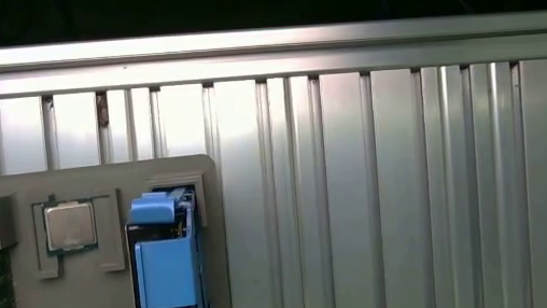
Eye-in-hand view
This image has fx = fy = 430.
Question: In a 1x2 grid whose cells are indexed by decreasing x, which cell contains the disk at [167, 268], column 0 or column 1?
Options: column 0 | column 1
Answer: column 1

Question: If the wrist camera were rolled a half turn about its viewing axis before the shot, which side of the processor chip at [69, 224] would the disk at [167, 268] appear on, right or left?
Options: right | left
Answer: left

Question: Which way should the camera pan to bring the processor chip at [69, 224] to the middle of the frame: right or left?
Options: right | left
Answer: left

Question: If a second camera were placed far out along the first camera's view direction, facing back at it, which object would it see as closer, the processor chip at [69, 224] or the disk at [167, 268]?
Options: the disk | the processor chip
Answer: the processor chip

Question: If the camera fired its flash, would the processor chip at [69, 224] catch less of that light than the disk at [167, 268]?
Options: yes | no
Answer: yes

